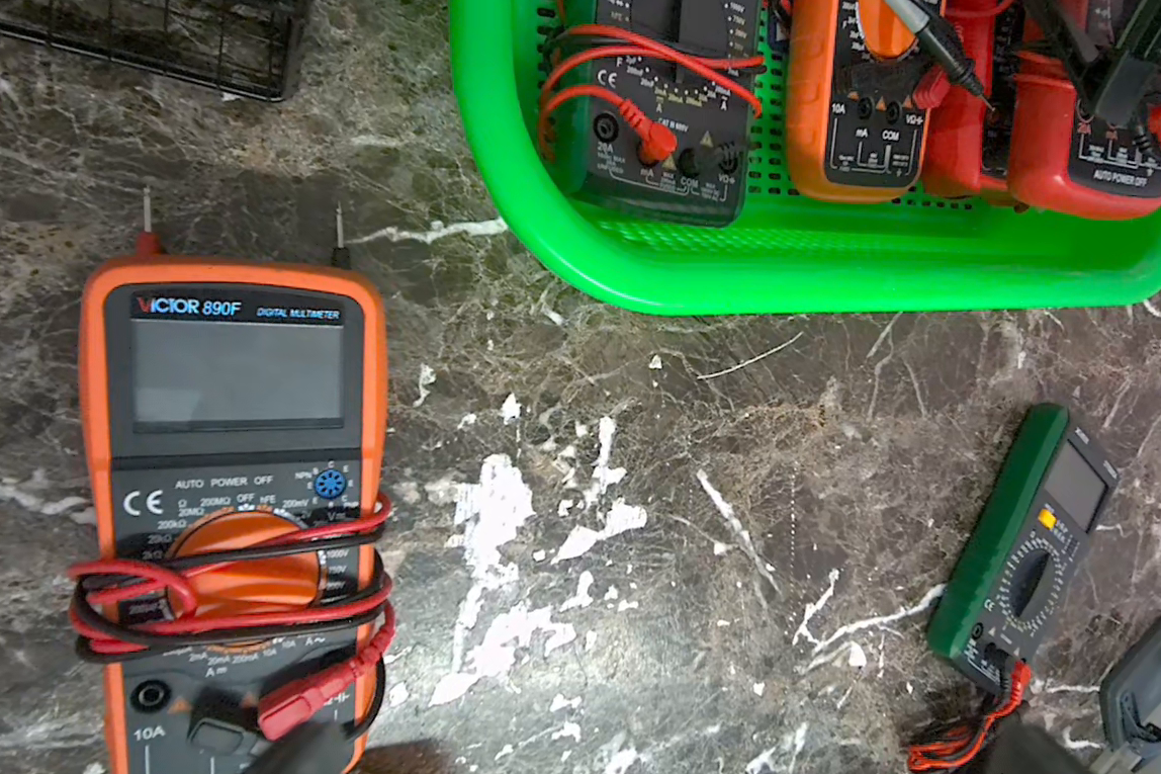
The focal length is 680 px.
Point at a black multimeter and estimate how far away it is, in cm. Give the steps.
Location: (1022, 557)
Endpoints: (967, 675), (1082, 427)
Apparent span = √((1082 − 967)² + (675 − 427)²) = 273 px
Physical span ≈ 16.5 cm
Depth = focal length × physical span ÷ apparent span = 680 × 16.5 ÷ 273 = 41.1 cm
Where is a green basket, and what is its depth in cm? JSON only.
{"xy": [745, 266], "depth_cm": 22.4}
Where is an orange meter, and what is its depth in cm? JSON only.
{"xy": [234, 616], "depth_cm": 20.3}
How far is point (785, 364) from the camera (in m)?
0.354
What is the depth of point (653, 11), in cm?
25.8
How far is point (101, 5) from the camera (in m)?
0.214
